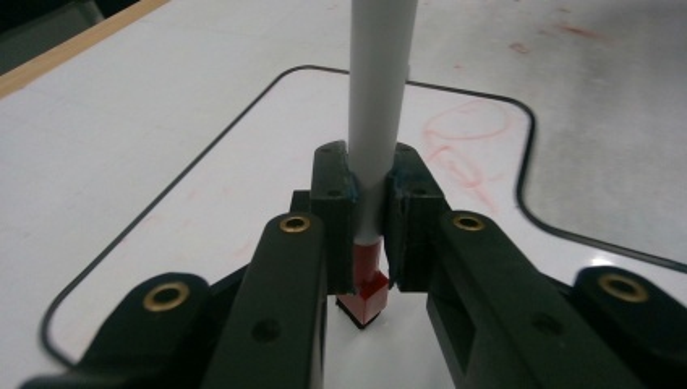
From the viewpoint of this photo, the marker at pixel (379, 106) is 6.6 cm away.
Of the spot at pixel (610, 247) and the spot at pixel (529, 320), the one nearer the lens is the spot at pixel (529, 320).
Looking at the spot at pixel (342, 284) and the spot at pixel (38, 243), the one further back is the spot at pixel (38, 243).
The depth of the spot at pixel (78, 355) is 13.0 cm.
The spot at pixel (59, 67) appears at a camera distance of 29.5 cm.
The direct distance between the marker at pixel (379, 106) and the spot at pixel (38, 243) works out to 19.3 cm.
